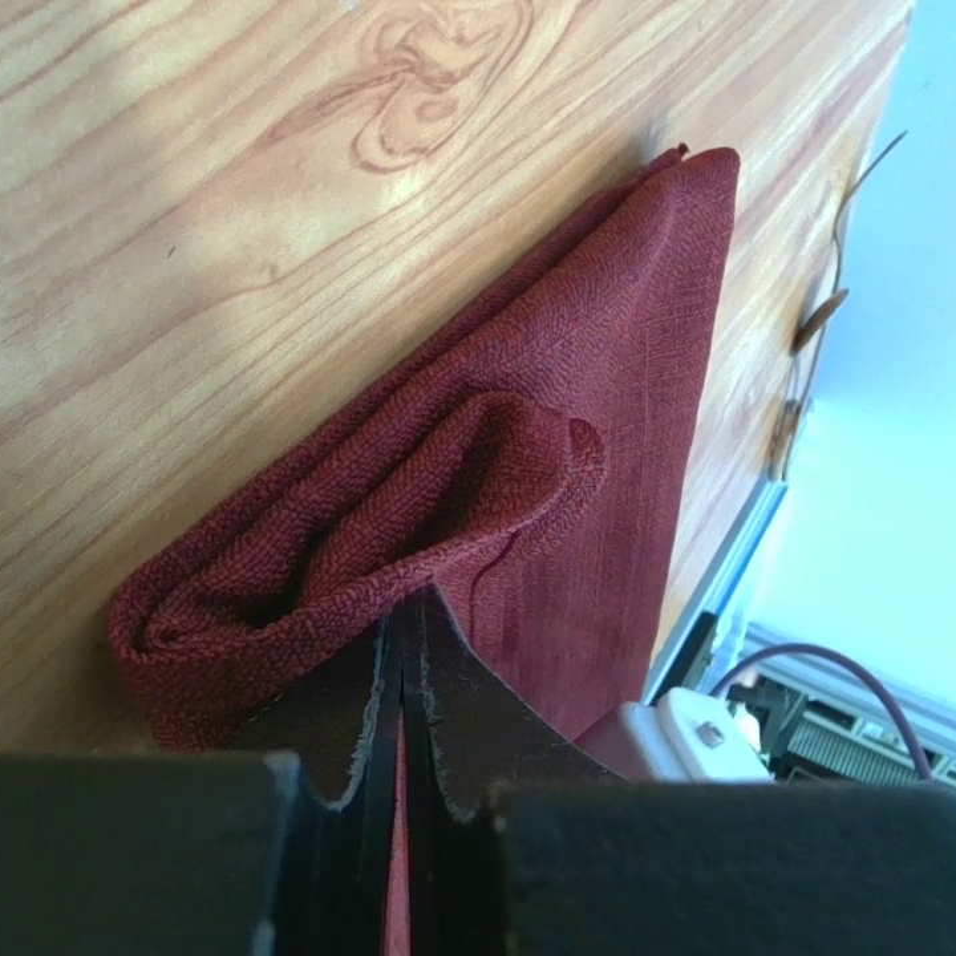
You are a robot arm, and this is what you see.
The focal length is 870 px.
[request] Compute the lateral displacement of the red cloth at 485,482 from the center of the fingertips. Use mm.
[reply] That's 13 millimetres to the right.
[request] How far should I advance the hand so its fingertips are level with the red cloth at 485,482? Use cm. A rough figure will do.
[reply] 1 centimetre in the pointing direction.
